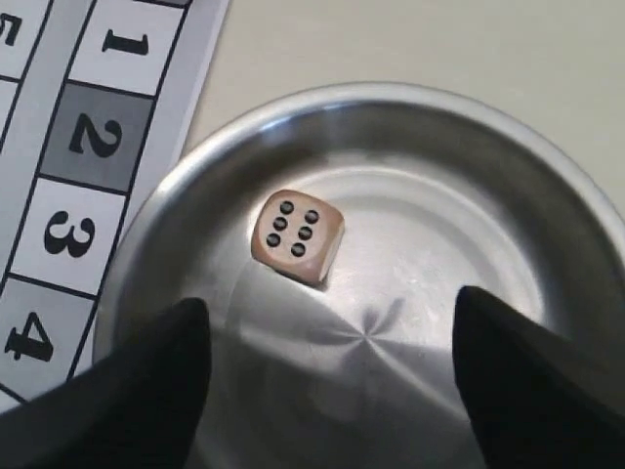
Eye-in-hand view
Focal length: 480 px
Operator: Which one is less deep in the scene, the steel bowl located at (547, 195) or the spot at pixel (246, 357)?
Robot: steel bowl located at (547, 195)
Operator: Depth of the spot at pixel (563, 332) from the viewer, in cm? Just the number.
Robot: 18.0
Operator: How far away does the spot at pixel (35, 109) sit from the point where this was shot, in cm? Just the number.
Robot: 22.1
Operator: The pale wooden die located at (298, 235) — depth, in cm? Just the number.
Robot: 17.7
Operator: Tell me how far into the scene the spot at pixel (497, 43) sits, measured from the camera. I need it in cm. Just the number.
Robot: 21.5
